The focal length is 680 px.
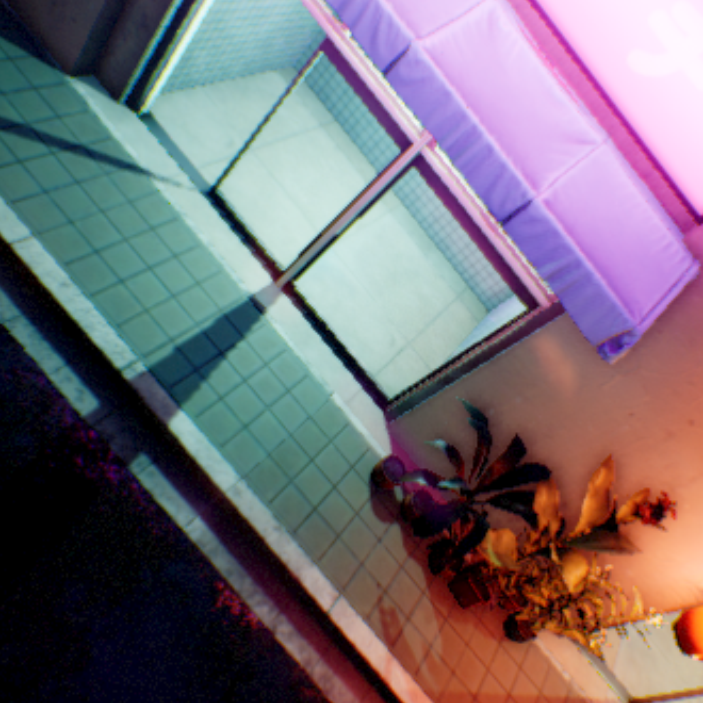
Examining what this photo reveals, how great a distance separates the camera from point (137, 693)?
5.26 m

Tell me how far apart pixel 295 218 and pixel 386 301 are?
1500 mm

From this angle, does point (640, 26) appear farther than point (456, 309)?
No

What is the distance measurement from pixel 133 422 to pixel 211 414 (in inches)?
25.9

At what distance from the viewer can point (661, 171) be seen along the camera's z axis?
4597 millimetres

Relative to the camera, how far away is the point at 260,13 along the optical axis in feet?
25.3

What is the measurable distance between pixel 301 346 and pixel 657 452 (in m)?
3.73

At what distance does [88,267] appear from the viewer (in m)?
6.38

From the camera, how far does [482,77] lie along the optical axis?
4763mm

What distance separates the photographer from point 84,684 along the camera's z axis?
511 centimetres

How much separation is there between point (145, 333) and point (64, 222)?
4.03 ft

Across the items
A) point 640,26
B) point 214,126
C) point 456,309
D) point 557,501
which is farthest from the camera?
point 456,309

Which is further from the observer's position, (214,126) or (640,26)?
(214,126)

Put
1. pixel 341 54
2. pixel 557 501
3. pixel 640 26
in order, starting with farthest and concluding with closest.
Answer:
pixel 557 501
pixel 341 54
pixel 640 26

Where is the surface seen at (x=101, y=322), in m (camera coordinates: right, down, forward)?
(-2.12, -0.26, 6.20)

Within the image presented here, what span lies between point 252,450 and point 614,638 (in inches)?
204

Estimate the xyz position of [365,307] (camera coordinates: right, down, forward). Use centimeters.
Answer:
(21, -54, 825)

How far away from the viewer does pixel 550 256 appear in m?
4.66

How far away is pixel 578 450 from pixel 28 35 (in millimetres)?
6827

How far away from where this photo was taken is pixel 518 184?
179 inches

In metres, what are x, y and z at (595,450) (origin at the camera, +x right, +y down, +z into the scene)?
(2.31, 0.93, 6.22)

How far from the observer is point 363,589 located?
6471 mm

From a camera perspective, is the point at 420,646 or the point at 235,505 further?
the point at 420,646
